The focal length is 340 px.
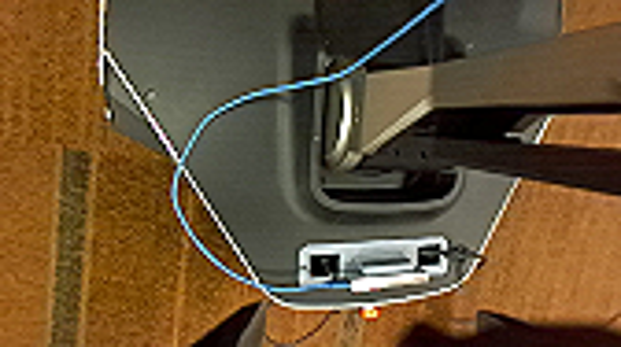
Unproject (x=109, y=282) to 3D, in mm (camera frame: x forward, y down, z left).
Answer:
(650, 212, 390)

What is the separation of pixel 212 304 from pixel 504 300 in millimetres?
813

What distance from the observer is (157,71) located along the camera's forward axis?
1.157 ft

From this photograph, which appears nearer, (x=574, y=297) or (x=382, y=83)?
(x=382, y=83)

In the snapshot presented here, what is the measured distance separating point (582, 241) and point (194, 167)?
1177 millimetres

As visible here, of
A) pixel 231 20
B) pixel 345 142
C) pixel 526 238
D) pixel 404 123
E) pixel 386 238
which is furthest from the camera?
pixel 526 238

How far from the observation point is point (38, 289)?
620 millimetres

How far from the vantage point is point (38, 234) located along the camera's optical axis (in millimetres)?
608

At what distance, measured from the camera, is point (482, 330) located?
0.106m

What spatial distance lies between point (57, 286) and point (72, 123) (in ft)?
1.004

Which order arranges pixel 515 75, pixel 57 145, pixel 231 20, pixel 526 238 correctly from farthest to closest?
pixel 526 238
pixel 57 145
pixel 231 20
pixel 515 75

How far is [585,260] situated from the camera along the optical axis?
3.394ft

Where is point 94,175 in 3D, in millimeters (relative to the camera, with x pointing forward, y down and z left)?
(619, 3, 399)

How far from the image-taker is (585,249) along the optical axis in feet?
3.371

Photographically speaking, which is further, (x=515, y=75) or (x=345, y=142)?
(x=345, y=142)

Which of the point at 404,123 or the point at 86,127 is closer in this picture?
the point at 404,123

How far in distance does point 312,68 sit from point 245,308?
0.951 feet

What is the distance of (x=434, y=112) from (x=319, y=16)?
24.4 cm

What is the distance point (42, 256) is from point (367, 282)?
1.967 feet

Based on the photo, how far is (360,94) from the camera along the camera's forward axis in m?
0.311

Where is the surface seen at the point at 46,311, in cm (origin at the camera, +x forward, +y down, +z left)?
(62.8, 26.0, 49.5)

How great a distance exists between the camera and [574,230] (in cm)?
100.3

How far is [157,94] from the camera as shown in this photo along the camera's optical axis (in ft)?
1.157
